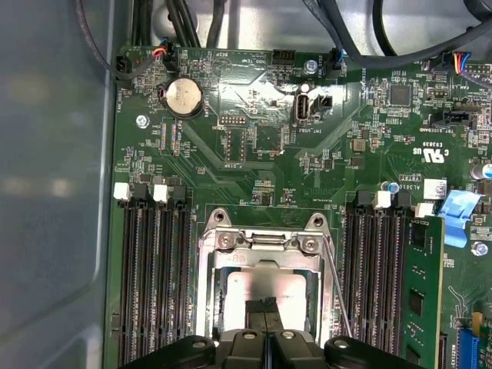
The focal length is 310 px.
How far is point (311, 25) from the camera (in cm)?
18.7
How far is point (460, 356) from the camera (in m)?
0.170
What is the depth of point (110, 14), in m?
0.165
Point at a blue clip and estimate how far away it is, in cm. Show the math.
Location: (458, 207)
Edge pixels: (447, 245), (463, 191)
Size in pixels = √((463 − 447)² + (245 − 191)²) = 56 px
Physical size ≈ 3.1 cm
Distance = focal length × physical size ÷ size in pixels = 310 × 3.1 ÷ 56 = 17.2 cm
